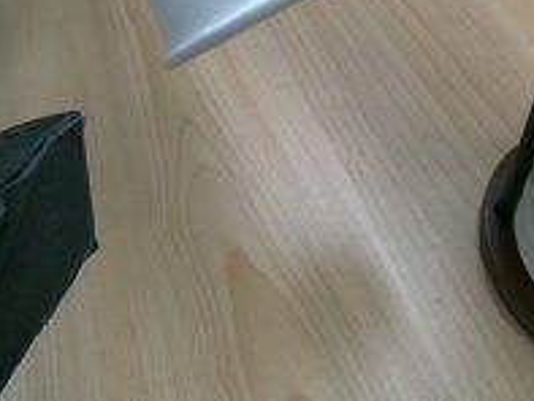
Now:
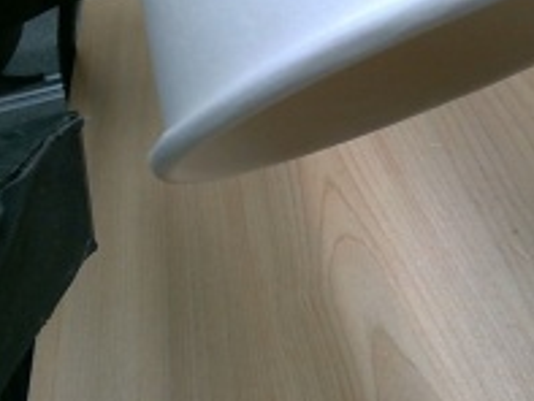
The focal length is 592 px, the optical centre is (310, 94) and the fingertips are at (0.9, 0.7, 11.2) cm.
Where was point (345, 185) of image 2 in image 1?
[202, 120]
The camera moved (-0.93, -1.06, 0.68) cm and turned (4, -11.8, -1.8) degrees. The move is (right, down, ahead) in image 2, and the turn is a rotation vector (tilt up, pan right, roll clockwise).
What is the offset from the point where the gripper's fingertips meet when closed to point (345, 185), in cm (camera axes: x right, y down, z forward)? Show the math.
Match in image 1: (202, 120)
Lens distortion: small
With the camera's turn undone = (202, 120) rotated by (-4, 11.8, 1.8) degrees = (323, 160)
Disparity in y = 160 - 185 = -25 px
Pixels from centre = 160 - 94 = 66 px
Depth = (focal length * move down - pixels from centre * move ahead) / disparity = (592 * (-1.06) - 66 * 0.68) / (-25) = (-627.52 - 44.88) / (-25) = -672.4 / (-25) = 26.9 cm
Right of the camera = (x - centre x) * depth / focal length = (345 - 310) * 26.9 / 592 = 1.6 cm
Down from the camera = (y - centre y) * depth / focal length = (185 - 94) * 26.9 / 592 = 4.1 cm
Offset = (right, down, depth) - fingertips = (1.6, 4.1, 26.9) - (0.9, 0.7, 11.2) = (0.7, 3.4, 15.7) cm
If I closed now, would that point be between the fingertips? no
